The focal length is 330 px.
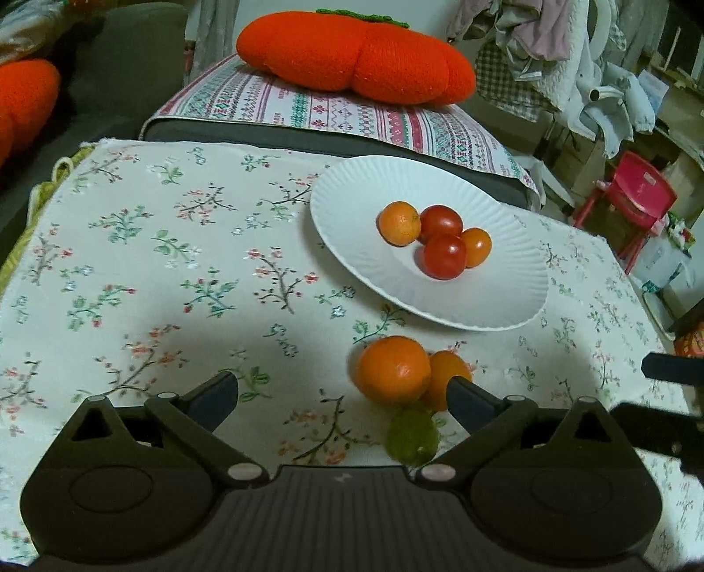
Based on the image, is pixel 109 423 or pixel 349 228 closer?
pixel 109 423

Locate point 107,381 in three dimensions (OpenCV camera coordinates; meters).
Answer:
(-0.138, 0.047, 0.153)

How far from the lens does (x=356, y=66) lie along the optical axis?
1.035 feet

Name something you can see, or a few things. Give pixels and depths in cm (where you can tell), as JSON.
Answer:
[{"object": "flowered tablecloth", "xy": [132, 264], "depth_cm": 20.6}, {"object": "green fruit", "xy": [412, 436], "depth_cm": 16.0}, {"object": "smaller orange fruit", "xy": [447, 374]}, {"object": "white plate", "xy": [506, 308], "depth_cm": 22.3}]

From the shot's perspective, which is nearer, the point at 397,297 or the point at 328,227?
the point at 397,297

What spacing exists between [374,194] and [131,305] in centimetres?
22.2

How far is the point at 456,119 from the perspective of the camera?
1.405 ft

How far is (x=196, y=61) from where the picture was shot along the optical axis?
1245 mm

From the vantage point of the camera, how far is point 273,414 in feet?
0.556

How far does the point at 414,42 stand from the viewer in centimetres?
31.8

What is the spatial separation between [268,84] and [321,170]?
0.176 meters

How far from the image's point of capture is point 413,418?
6.59 inches

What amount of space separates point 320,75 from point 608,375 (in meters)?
0.466

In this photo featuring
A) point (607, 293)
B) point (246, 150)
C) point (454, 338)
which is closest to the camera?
point (454, 338)

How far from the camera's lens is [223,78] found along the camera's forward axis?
1.219ft

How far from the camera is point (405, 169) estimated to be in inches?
12.24

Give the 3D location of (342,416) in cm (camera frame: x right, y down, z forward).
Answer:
(0.0, 6.5, 17.9)

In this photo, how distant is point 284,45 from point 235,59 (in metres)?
0.269
